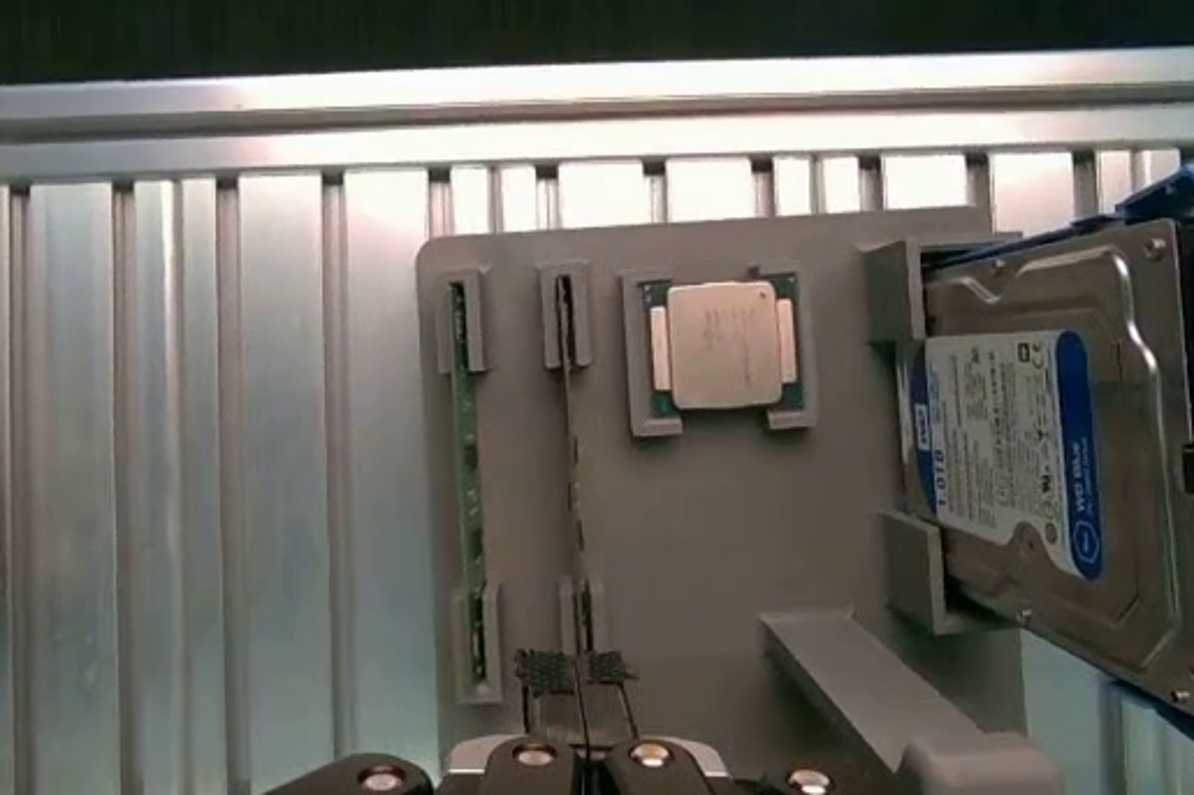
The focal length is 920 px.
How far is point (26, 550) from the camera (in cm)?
33.4
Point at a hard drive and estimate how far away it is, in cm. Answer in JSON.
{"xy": [1090, 471], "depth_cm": 20.9}
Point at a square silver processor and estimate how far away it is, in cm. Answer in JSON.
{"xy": [724, 325], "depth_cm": 31.4}
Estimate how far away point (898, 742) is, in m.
0.217
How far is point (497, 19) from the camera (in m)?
1.192
